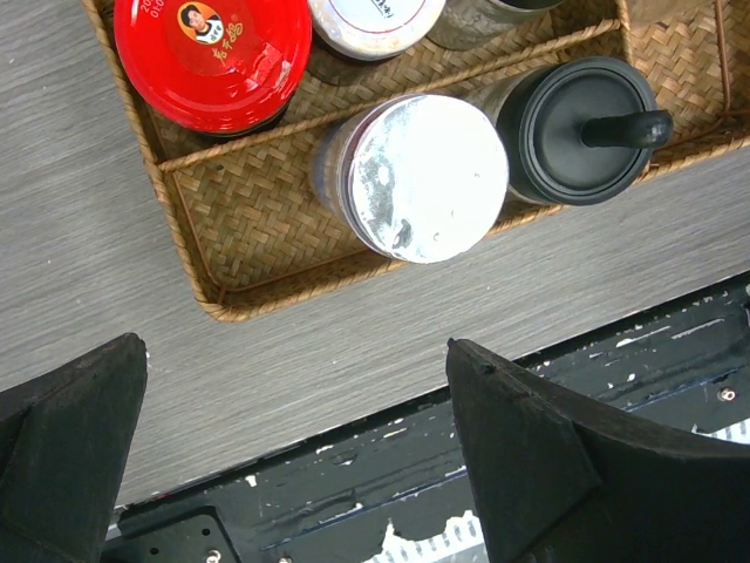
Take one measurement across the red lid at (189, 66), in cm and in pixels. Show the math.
Real size ≈ 6.0 cm
Edge pixels: (124, 66), (305, 66)
Apparent size = 305 − 124 = 181 px
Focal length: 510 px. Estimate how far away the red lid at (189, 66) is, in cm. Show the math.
Depth = focal length × real size / apparent size = 510 × 6.0 / 181 = 16.9 cm
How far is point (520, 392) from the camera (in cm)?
9.9
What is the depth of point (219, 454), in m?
0.357
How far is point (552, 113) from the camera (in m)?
0.207
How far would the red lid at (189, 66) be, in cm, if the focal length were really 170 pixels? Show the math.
Depth = focal length × real size / apparent size = 170 × 6.0 / 181 = 5.6 cm
